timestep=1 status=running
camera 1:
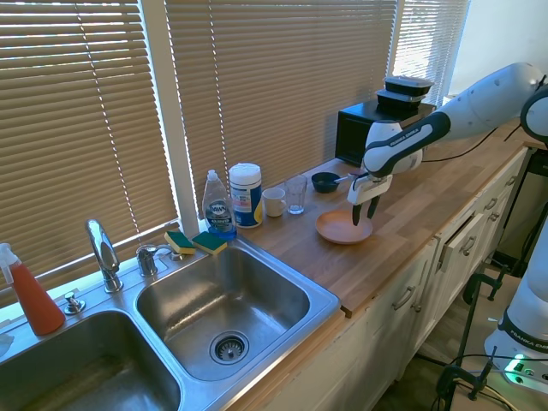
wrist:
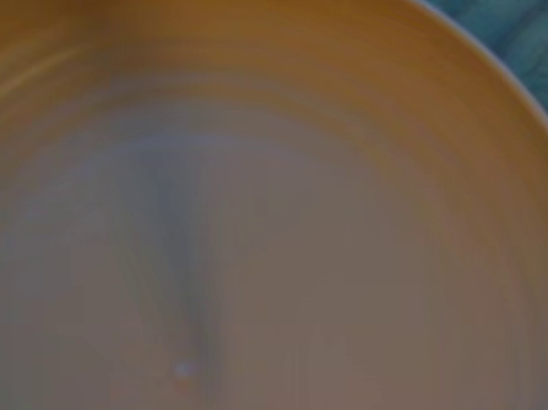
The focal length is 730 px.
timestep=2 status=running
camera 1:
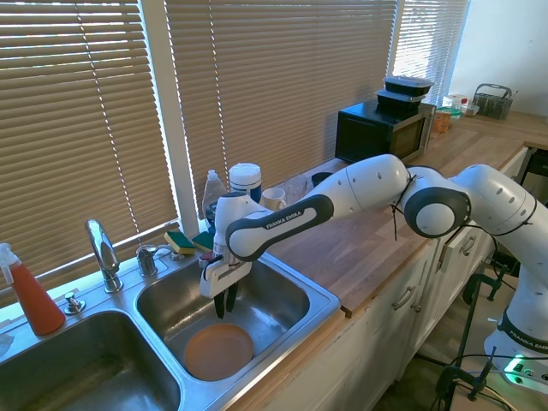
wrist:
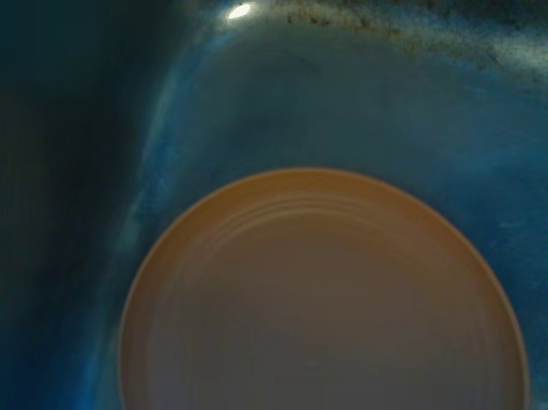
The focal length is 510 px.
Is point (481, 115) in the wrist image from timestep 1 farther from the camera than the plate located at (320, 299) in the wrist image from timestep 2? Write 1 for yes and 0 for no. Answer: 0
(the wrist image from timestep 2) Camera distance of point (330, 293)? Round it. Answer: Around 9 inches.
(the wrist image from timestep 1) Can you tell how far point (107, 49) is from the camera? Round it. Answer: Around 8 inches.
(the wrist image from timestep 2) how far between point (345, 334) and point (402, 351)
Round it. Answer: Around 1 inch.
